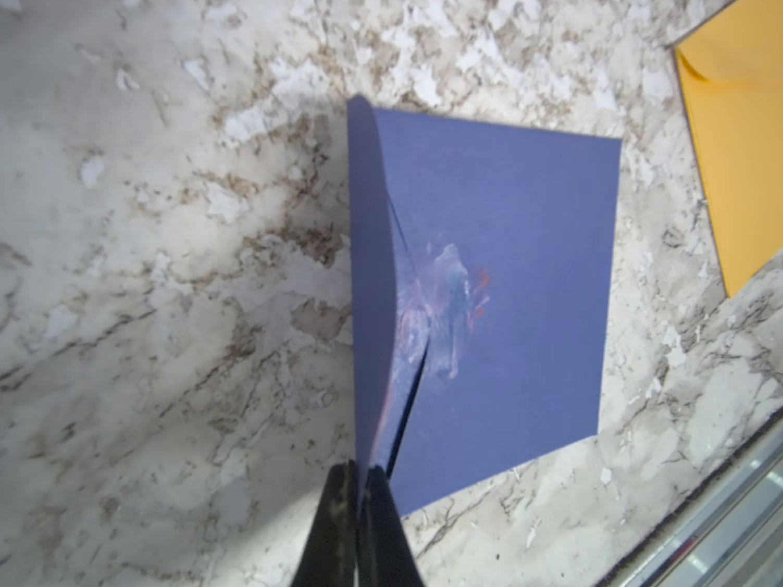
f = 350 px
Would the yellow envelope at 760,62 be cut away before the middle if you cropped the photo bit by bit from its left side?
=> no
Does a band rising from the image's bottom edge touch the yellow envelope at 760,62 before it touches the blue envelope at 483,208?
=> no
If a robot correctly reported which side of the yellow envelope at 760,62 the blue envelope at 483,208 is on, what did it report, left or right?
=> left
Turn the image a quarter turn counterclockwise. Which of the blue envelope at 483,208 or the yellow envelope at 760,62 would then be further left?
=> the yellow envelope
